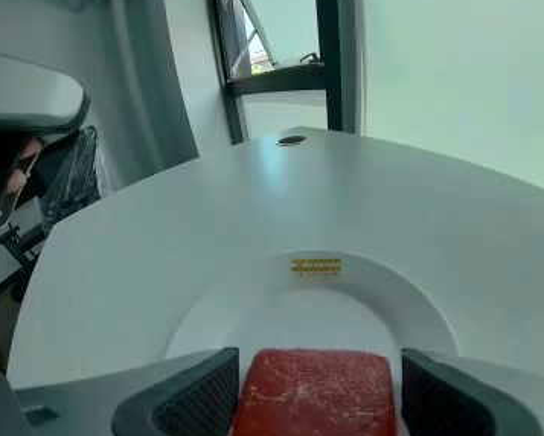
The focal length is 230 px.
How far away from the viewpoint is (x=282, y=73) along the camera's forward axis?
938 mm

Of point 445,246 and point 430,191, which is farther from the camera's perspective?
point 430,191

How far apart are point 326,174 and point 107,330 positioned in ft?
0.919

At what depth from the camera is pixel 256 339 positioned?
0.388 ft

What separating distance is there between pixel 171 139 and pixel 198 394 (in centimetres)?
215.6

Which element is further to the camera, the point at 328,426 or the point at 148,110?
the point at 148,110

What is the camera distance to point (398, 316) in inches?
4.19

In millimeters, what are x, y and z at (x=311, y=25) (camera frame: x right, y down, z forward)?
(142, -868, 868)

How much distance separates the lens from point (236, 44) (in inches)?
49.07

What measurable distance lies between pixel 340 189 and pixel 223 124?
137.3cm

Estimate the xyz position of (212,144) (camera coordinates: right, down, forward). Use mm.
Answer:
(-385, -471, 1464)

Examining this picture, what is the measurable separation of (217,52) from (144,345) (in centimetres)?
154.2

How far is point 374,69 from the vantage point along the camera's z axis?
0.656 meters

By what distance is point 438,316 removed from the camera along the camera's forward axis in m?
0.096

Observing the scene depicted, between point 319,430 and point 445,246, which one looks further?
point 445,246

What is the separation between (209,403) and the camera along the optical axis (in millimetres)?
67

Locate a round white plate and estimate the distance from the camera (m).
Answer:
(328, 287), 0.136 m

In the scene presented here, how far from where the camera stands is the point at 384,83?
0.648 metres
